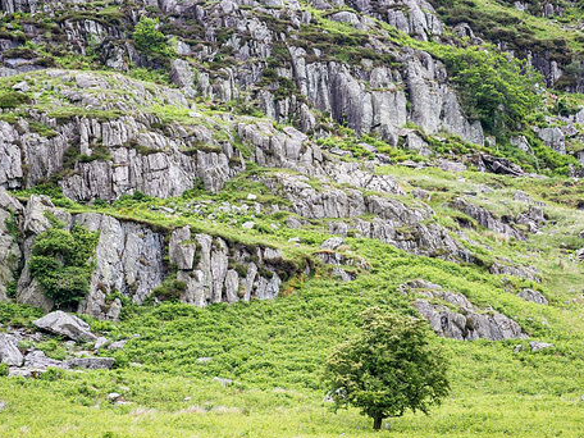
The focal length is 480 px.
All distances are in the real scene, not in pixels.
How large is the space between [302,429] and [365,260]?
20.4 m

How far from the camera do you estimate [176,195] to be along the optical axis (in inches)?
1730

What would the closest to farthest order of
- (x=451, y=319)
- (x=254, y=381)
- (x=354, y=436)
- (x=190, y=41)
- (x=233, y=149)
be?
1. (x=354, y=436)
2. (x=254, y=381)
3. (x=451, y=319)
4. (x=233, y=149)
5. (x=190, y=41)

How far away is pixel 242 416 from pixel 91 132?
105 ft

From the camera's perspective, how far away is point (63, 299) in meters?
28.9

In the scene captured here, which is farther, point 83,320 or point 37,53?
point 37,53

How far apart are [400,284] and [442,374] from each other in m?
15.3

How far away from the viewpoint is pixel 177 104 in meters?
58.6

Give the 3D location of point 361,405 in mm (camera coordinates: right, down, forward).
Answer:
(2810, 7454, 19471)

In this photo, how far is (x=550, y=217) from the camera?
190 feet

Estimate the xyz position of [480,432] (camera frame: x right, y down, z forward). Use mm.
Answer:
(7596, 8554, 19382)

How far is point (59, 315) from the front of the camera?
89.1 ft

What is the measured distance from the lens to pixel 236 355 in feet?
93.3

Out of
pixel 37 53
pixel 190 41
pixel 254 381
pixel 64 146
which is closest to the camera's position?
pixel 254 381

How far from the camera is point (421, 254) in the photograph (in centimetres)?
4282

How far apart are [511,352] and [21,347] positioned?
93.7ft

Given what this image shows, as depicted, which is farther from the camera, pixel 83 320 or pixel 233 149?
pixel 233 149

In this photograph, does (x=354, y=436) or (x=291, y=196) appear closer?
(x=354, y=436)

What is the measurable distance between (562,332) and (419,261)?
11.6 m

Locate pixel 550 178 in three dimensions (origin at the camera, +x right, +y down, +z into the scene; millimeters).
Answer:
(38221, -5979, 69994)

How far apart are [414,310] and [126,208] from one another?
78.3 ft

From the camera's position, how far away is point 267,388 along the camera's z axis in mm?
25220

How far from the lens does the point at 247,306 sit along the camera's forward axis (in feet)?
110
